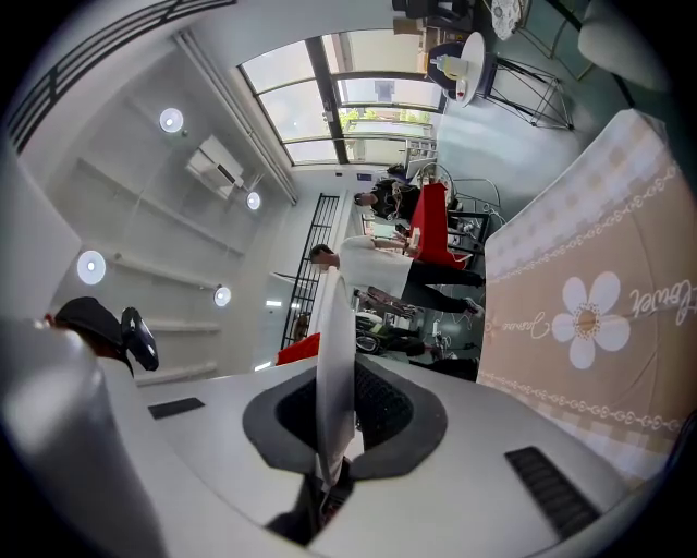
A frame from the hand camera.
Check if the surface at <350, 153> is closer to camera than the surface at <440, 266>. No.
Say which is nearer to the lens: the surface at <322, 223> or the surface at <407, 324>. The surface at <407, 324>.
How much distance separates the camera from the surface at <268, 207> (feet)? No need to be exact. Around 20 feet.
How far away does the surface at <442, 145> sit from the point where this was shot (feet)? No need to be exact. Around 9 feet.
Quick one: depth of the surface at <418, 328> (feet)? No need to be exact. Around 11 feet.
Give the 3D distance separating the surface at <350, 153> and the surface at <440, 266>. In feet, please. No need to be exact. Around 15 feet.
How much distance lies between the surface at <268, 207> and the surface at <418, 328>, point to point (feet)? No need to be exact. Around 22 feet.
